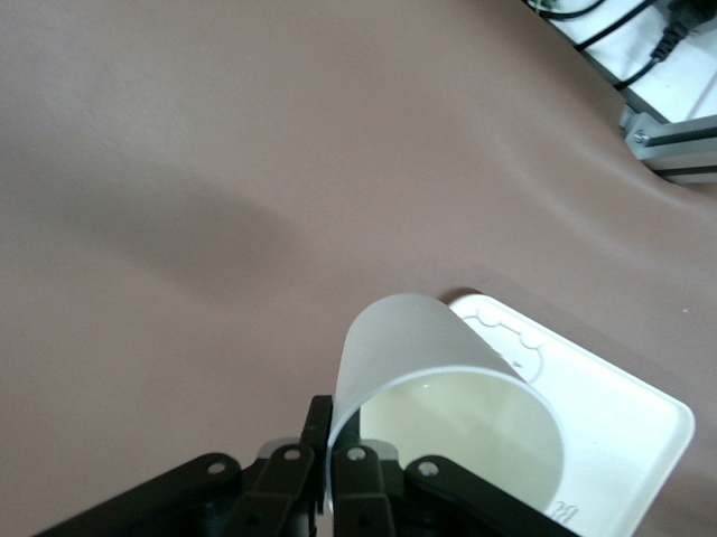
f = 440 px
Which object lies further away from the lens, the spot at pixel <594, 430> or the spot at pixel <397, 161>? Farther: the spot at pixel <594, 430>
